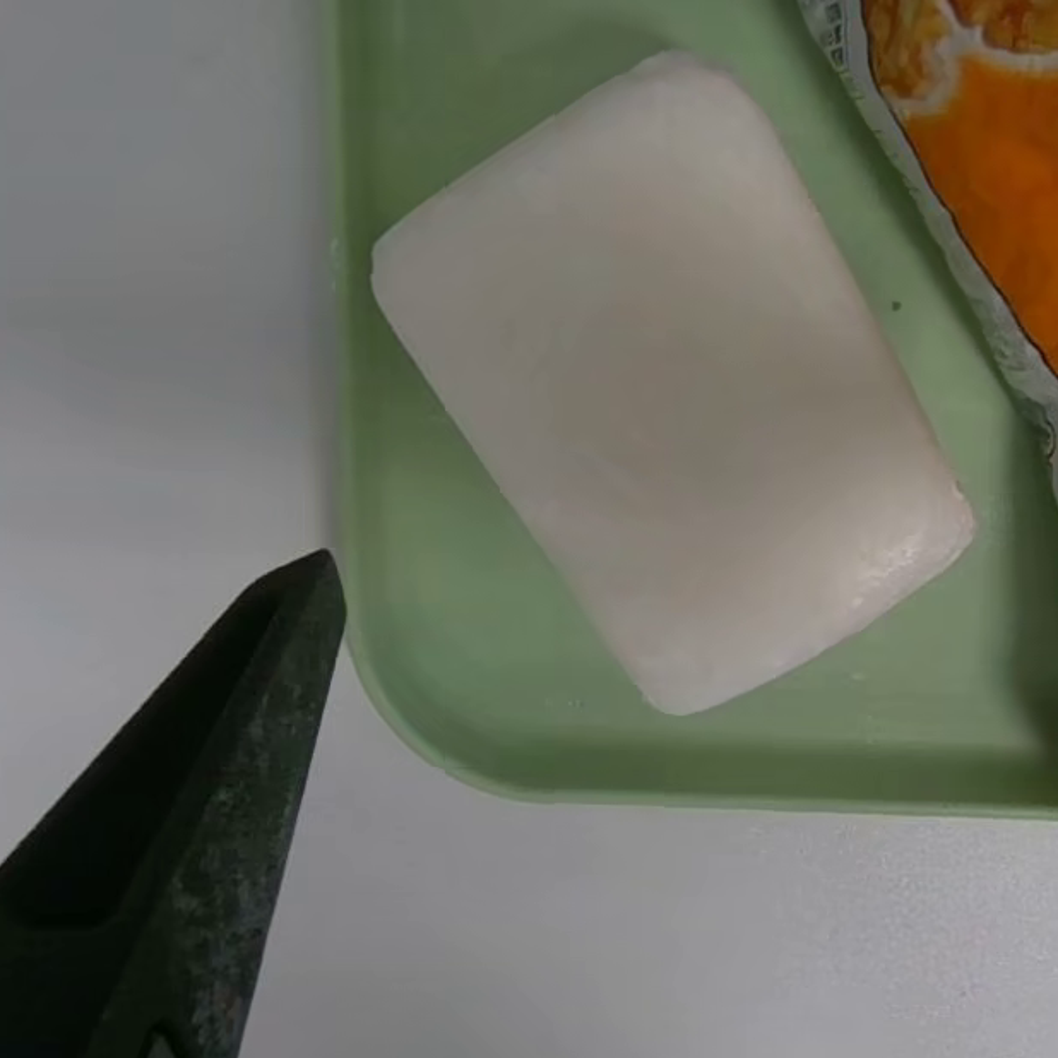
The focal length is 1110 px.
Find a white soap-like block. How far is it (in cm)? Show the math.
Pixel: (615, 285)
Endpoints: (523, 138), (850, 634)
Size in pixels = √((850 - 523)² + (634 - 138)²) = 594 px
Physical size ≈ 8.6 cm
Depth = focal length · physical size / size in pixels = 1110 · 8.6 / 594 = 16.1 cm
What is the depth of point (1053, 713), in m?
0.208
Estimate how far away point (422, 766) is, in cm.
21.0
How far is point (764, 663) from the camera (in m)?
0.174
